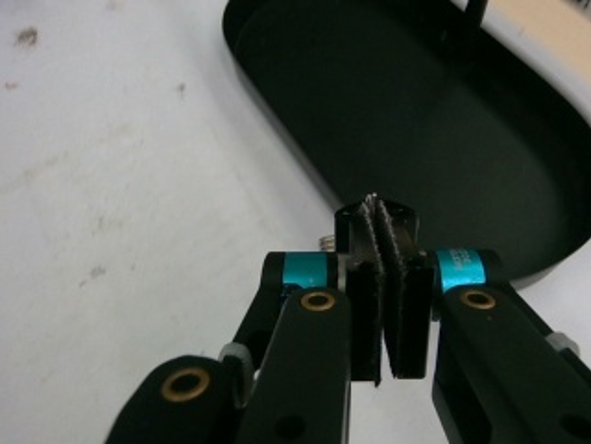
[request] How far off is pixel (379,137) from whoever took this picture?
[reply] 26.3 cm
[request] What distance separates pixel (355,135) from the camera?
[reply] 26.5 cm
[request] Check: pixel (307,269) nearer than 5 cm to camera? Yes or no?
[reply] no
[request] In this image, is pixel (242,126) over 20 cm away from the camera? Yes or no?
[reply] yes
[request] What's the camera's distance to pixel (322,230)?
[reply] 24.0 cm
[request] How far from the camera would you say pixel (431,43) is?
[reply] 29.4 cm
